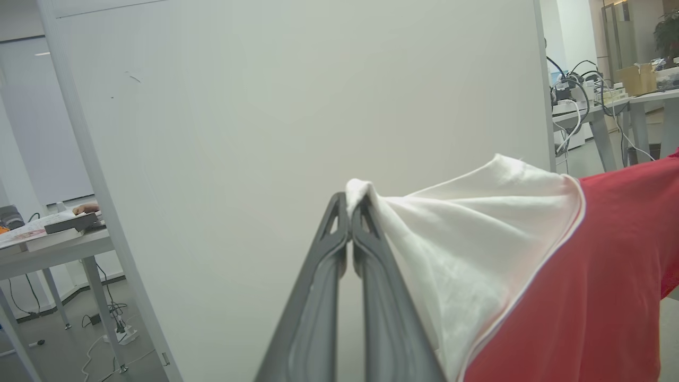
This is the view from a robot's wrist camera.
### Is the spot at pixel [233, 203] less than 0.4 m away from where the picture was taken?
No

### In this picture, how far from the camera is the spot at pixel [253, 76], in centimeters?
55 cm or so.

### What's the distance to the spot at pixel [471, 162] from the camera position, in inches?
Approximately 28 in.

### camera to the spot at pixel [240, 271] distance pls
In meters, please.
Maybe 0.60 m.

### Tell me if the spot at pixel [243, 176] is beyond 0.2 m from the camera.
Yes

